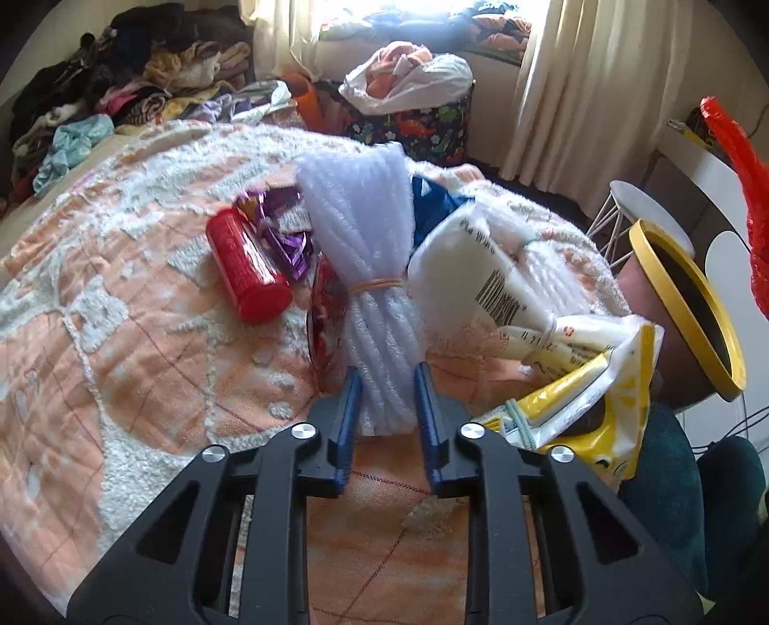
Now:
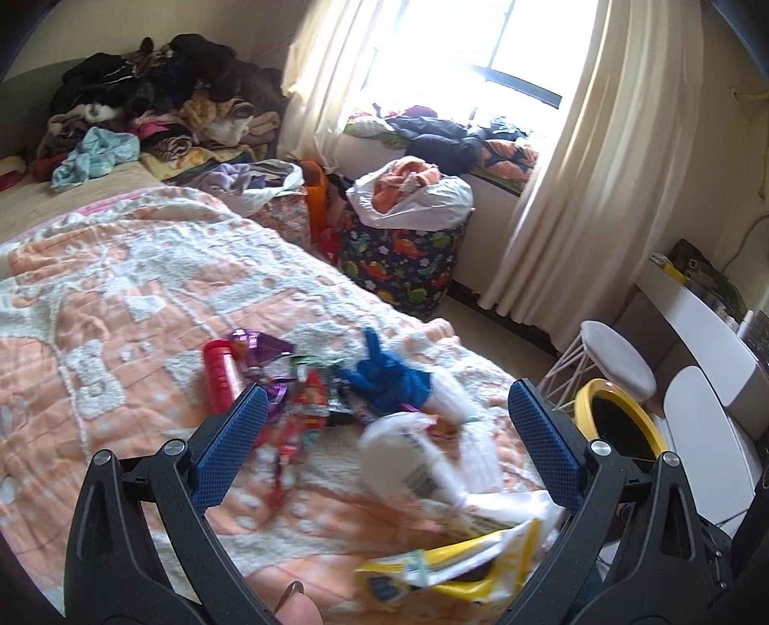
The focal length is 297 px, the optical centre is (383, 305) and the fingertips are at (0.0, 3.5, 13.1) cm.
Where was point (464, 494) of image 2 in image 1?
[553, 317]
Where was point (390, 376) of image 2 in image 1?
[429, 202]
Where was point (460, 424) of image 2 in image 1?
[521, 247]
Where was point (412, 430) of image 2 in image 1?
[474, 222]
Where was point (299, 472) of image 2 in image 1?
[339, 333]
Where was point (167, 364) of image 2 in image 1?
[172, 260]
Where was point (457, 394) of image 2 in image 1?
[510, 216]
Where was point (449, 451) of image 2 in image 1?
[519, 269]
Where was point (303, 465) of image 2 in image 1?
[344, 322]
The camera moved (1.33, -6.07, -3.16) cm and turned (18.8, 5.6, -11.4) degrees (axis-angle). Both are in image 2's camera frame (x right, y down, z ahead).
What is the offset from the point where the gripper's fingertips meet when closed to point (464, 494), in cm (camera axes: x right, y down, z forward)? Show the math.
In image 1: (553, 317)
Lens distortion: large, but it has little effect on this depth
With the camera's turn undone = (553, 317) rotated by (-18.8, -5.6, 11.4) degrees = (513, 449)
Shift in x = 513 - 464 = 49 px
Pixels from centre = 513 - 383 = 130 px
Depth = (focal length * move right - pixels from centre * move ahead) / shift = (297 * 1.33 - 130 * (-3.16)) / 49 = (395.01 - (-410.8)) / 49 = 805.81 / 49 = 16.4 cm
Right of the camera ≈ 5.4 cm
Down from the camera ≈ 12.7 cm
Offset = (right, down, depth) - fingertips = (5.4, 12.7, 16.4) - (0.0, 3.5, 13.1) = (5.4, 9.2, 3.3) cm
Would closing now pinch that exact spot? no
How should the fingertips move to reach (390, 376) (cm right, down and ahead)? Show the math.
In image 1: (429, 202)
Lens distortion: too large to triangulate
Estimated depth ≈ 25.3 cm
Right of the camera = (x - centre x) * depth / focal length = (390 - 383) * 25.3 / 297 = 0.6 cm
Down from the camera = (y - centre y) * depth / focal length = (376 - 305) * 25.3 / 297 = 6.0 cm
Offset = (right, down, depth) - fingertips = (0.6, 6.0, 25.3) - (0.0, 3.5, 13.1) = (0.6, 2.5, 12.2) cm
Would closing now pinch that exact spot? no
